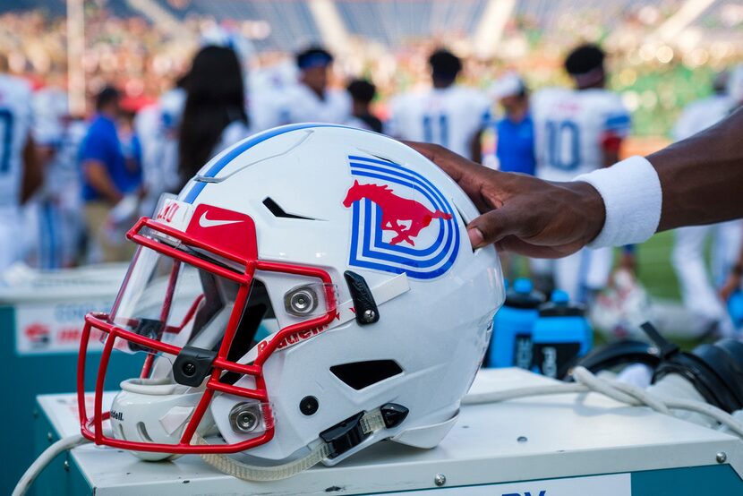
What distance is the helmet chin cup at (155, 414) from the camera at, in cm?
~130.6 centimetres.
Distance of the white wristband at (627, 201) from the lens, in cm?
~141.1 centimetres.
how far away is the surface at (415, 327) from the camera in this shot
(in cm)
~130.7 centimetres.
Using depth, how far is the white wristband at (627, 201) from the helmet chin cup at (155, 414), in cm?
~49.0 centimetres.
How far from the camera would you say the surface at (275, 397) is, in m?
~1.280 metres.
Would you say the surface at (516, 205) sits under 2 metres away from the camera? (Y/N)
Y.
